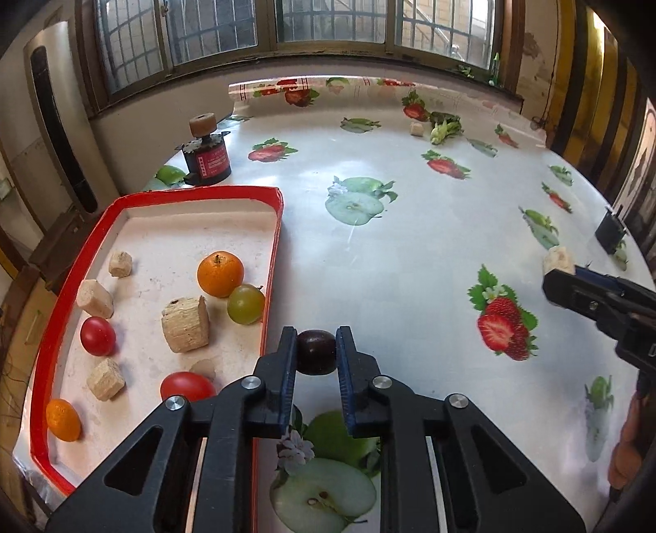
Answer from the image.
### The surface at (x=320, y=283) — depth? Answer in a sentence.
From the viewpoint of this photo, the surface at (x=320, y=283) is 19.6 cm away.

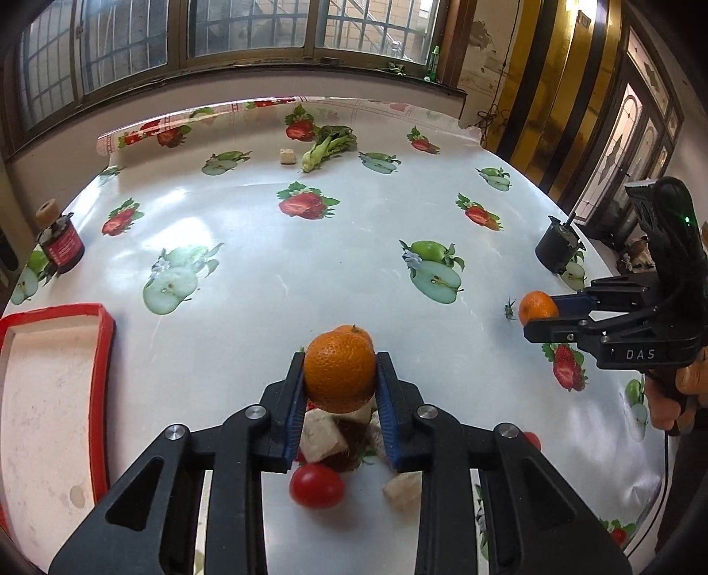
### The surface at (x=116, y=243) — depth? Answer in a sentence.
From the viewpoint of this photo, the surface at (x=116, y=243) is 25.4 cm away.

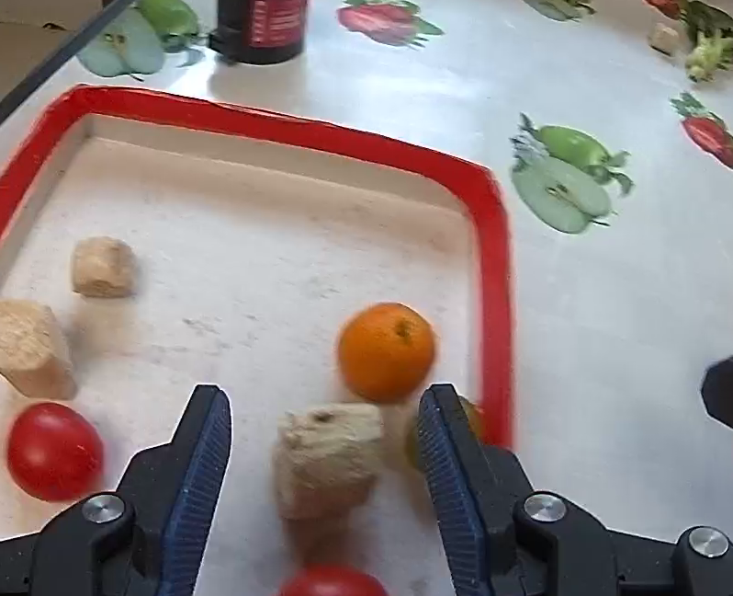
### The surface at (x=97, y=373) — depth? Answer in a sentence.
From the viewpoint of this photo, the surface at (x=97, y=373) is 18.6 cm away.

